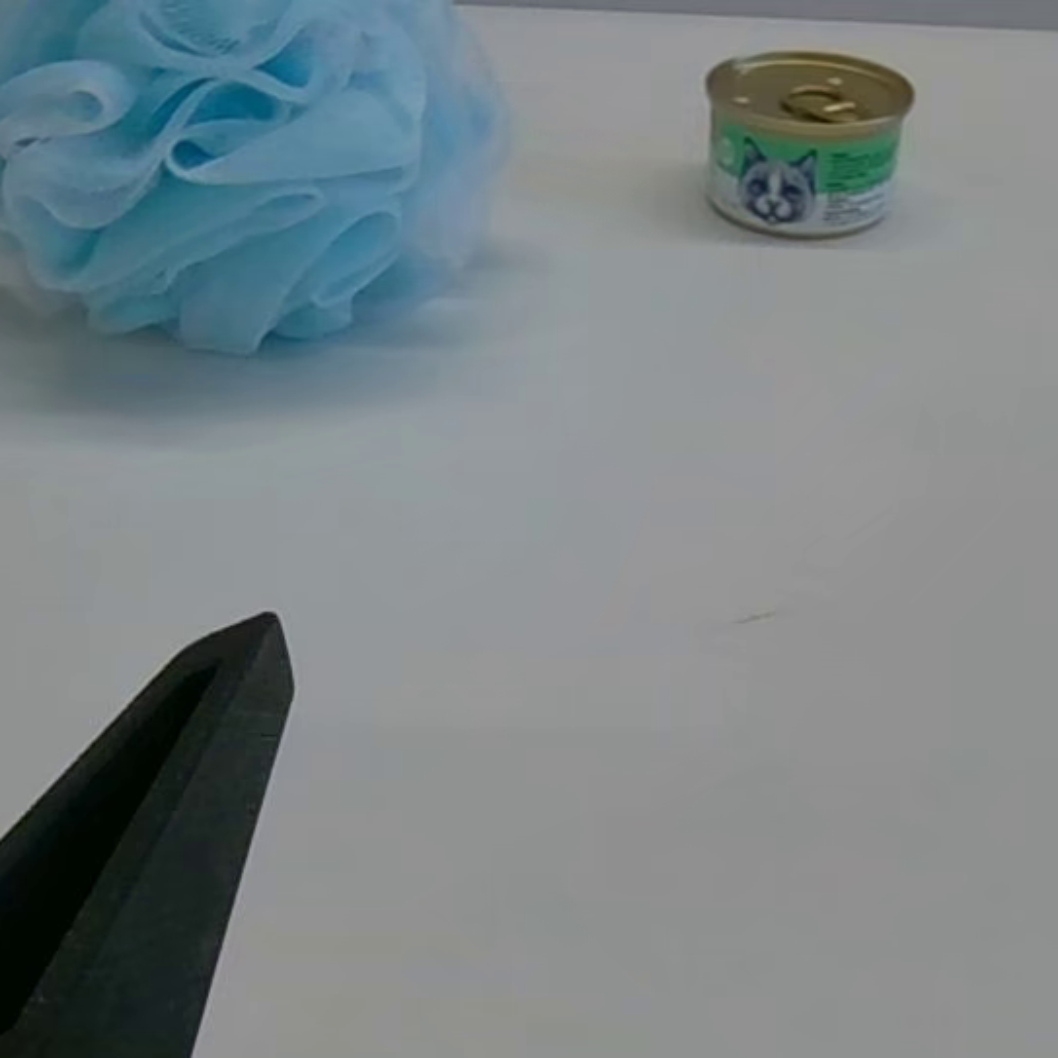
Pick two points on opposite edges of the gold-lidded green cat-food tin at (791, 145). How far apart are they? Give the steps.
Physical size ≈ 6.9 cm
Opposite edges: (710, 145), (899, 145)
Size in the image = 899 - 710 = 189 px
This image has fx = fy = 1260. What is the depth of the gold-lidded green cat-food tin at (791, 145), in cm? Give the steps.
Depth = focal length × physical size / size in the image = 1260 × 6.9 / 189 = 46.0 cm
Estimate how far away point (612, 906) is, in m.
0.261
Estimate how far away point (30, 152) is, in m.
0.333
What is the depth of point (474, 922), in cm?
25.7
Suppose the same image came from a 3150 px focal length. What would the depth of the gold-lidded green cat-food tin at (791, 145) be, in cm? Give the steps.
Depth = focal length × physical size / size in the image = 3150 × 6.9 / 189 = 115.0 cm
